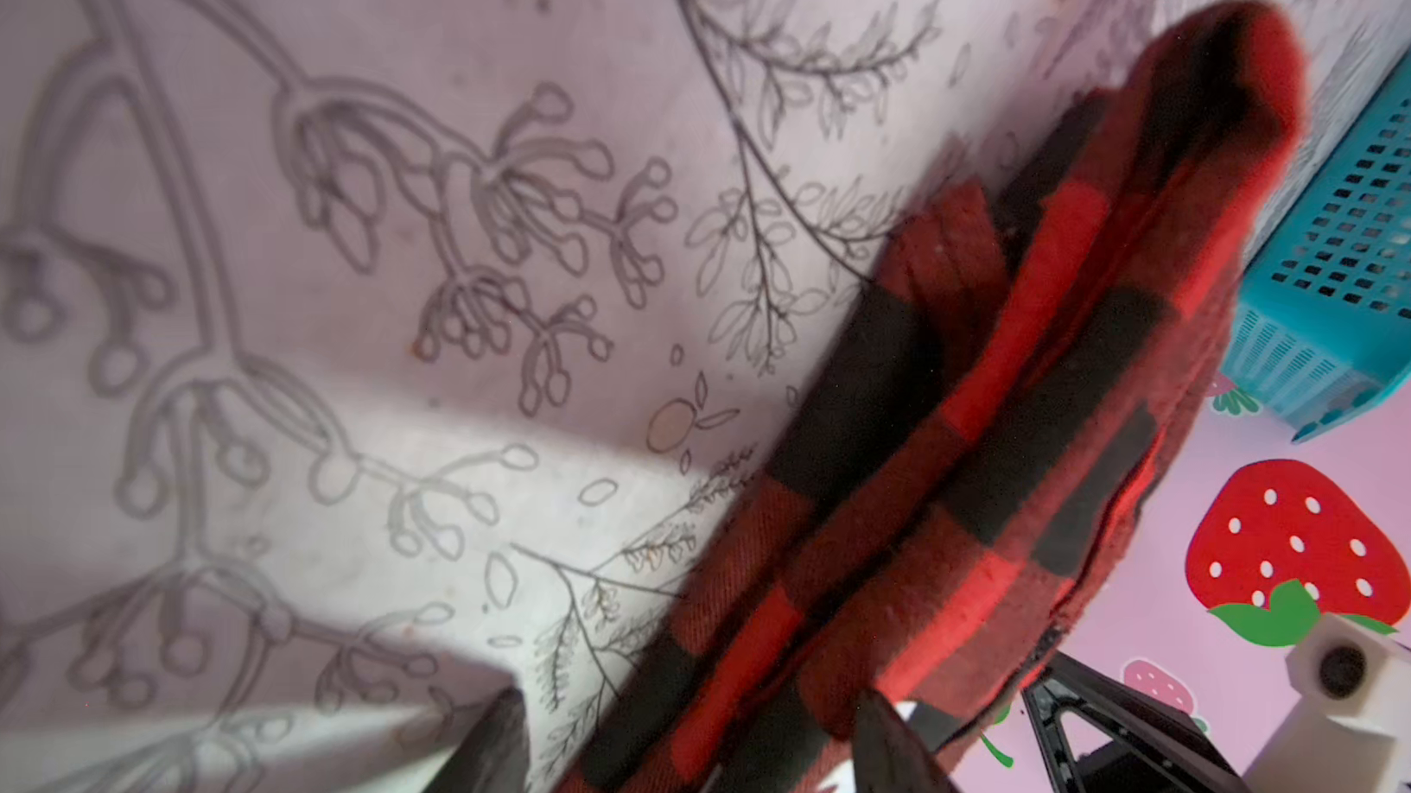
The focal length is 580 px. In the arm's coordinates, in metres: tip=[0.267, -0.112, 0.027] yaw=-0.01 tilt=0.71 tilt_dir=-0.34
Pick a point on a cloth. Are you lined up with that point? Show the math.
Cloth: pixel (917, 551)
Spot straight below the gripper: (630, 622)
Gap right in the image ≈ 0.037 m
Gap up in the image ≈ 0.020 m
Image right, in the arm's axes = (cos(yaw), sin(yaw)) = (cos(-0.01), sin(-0.01)) = (1.000, -0.010)
Image up, in the arm's axes = (-sin(yaw), cos(yaw)) = (0.010, 1.000)
Move = gap right × image right + gap up × image up = 0.037 × (1.000, -0.010) + 0.020 × (0.010, 1.000) = (0.037, 0.020) m
New position = tip + move = (0.267, -0.112) + (0.037, 0.020) = (0.304, -0.092) m
Length of the move = √(0.037² + 0.020²) = 0.042 m
Lined up (within 0.02 m)? 0.042 ≥ 0.02, so no
